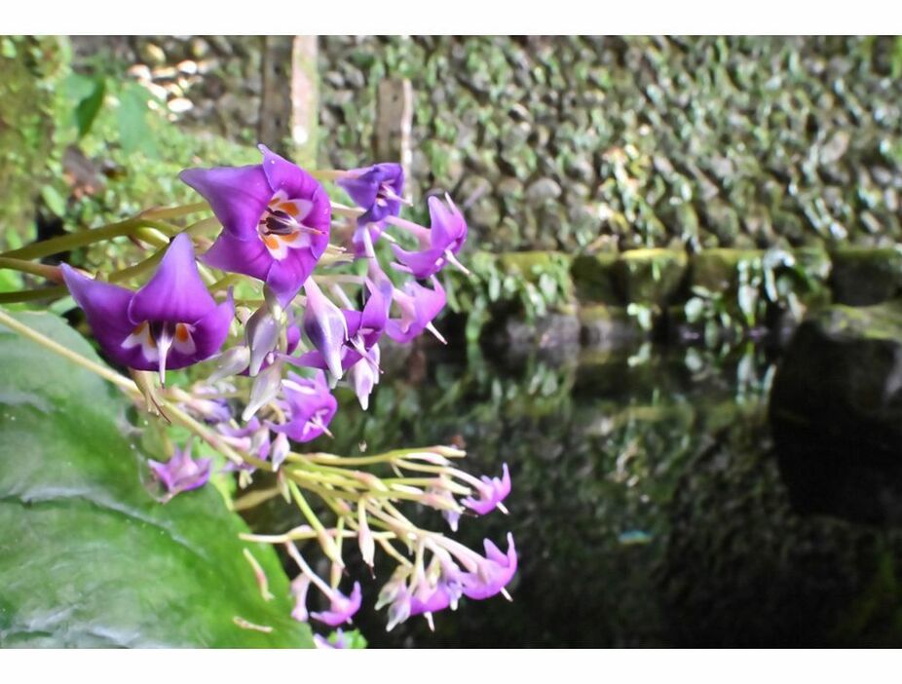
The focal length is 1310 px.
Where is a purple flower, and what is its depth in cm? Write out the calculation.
Pixel: (156, 314)
Edge pixels: (78, 304), (230, 320)
Size in pixels = sqrt((230 - 78)^2 + (320 - 304)^2) = 153 px
True size ≈ 2.6 cm
Distance from the camera = focal length * true size / size in pixels = 1310 * 2.6 / 153 = 22.3 cm
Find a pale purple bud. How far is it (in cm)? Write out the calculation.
Pixel: (324, 326)
Edge pixels: (310, 279), (340, 377)
Size in pixels = sqrt((340 - 310)^2 + (377 - 279)^2) = 102 px
True size ≈ 1.9 cm
Distance from the camera = focal length * true size / size in pixels = 1310 * 1.9 / 102 = 24.4 cm
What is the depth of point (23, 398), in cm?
33.4
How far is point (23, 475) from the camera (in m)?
0.32
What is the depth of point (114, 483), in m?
0.34
